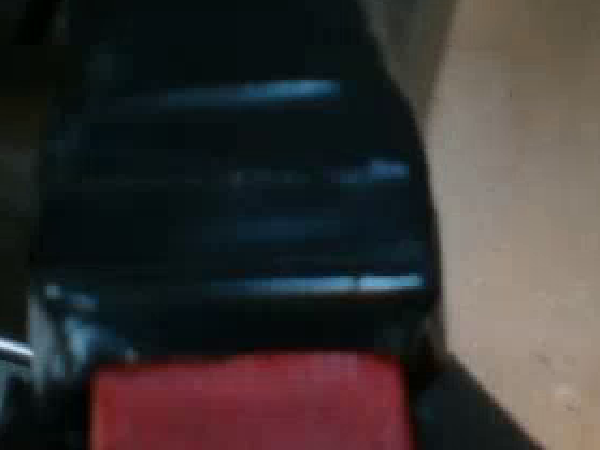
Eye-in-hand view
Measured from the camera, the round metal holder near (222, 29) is 9.4 cm away.
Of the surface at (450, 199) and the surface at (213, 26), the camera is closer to the surface at (213, 26).
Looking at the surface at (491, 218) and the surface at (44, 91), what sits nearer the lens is the surface at (44, 91).
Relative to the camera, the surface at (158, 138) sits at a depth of 8.8 cm.
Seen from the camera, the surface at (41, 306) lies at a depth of 8.4 cm.
